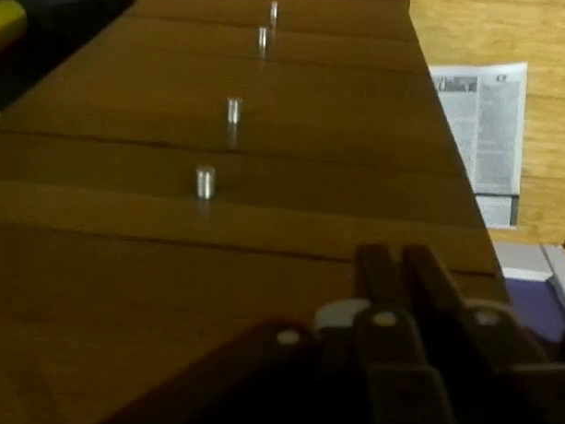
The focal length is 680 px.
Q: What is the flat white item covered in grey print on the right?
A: A newspaper page
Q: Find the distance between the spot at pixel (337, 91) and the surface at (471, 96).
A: 528 millimeters
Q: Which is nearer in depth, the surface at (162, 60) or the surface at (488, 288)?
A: the surface at (488, 288)
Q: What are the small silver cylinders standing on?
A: A brown wooden surface
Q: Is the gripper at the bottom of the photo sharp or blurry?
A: Blurry
